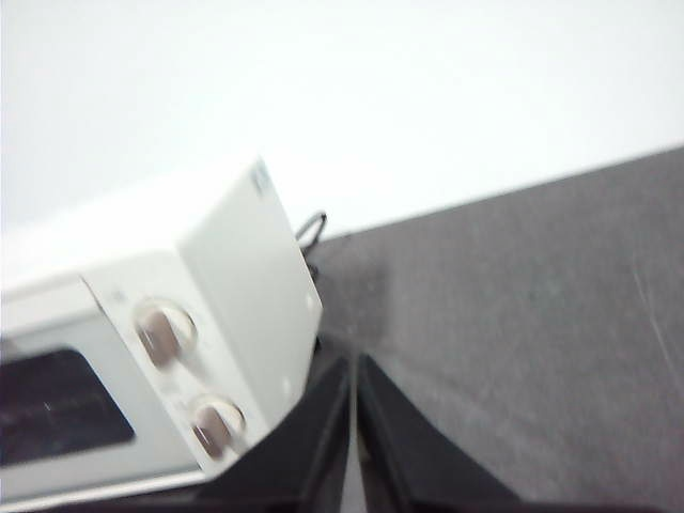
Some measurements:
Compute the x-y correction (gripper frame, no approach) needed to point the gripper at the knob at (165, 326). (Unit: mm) 109 millimeters to the left, 70 millimeters down.
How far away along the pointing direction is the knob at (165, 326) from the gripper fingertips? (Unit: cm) 14.6 centimeters.
